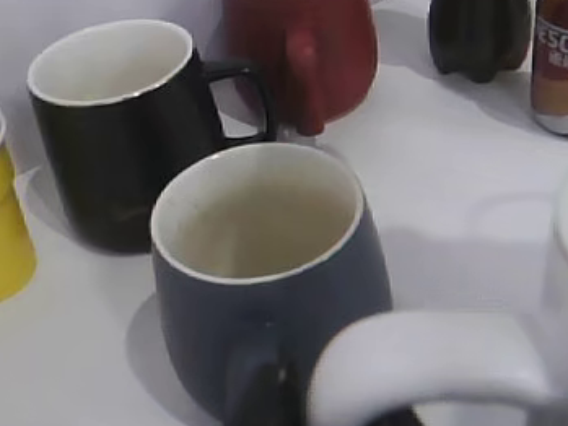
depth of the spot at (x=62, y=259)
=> That's 41.2 cm.
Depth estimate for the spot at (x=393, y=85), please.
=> That's 49.7 cm.
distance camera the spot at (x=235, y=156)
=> I'd say 32.0 cm.
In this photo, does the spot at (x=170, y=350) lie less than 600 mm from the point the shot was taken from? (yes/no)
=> Yes.
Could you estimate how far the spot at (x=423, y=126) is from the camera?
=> The camera is 45.8 cm from the spot at (x=423, y=126).
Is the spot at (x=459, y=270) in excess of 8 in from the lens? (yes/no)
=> Yes.
